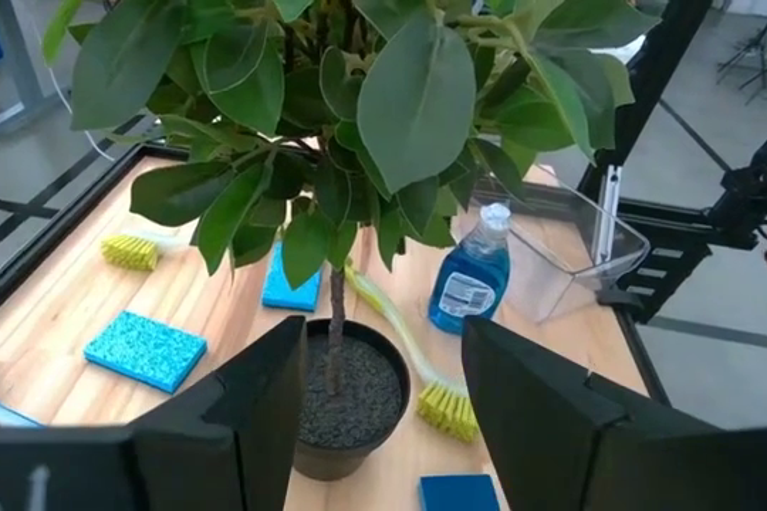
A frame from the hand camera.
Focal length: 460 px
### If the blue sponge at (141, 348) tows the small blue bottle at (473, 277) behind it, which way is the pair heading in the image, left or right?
left

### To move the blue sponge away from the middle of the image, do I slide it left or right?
left

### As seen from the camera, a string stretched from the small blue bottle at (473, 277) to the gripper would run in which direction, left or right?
left

